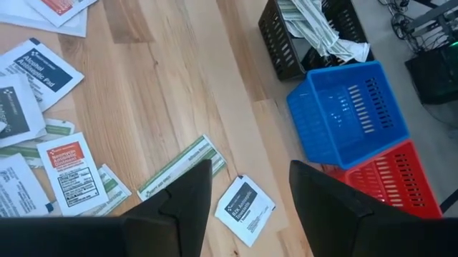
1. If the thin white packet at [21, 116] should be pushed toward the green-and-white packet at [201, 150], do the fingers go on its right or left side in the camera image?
left
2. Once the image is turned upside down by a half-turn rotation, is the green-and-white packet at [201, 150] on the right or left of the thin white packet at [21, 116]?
left
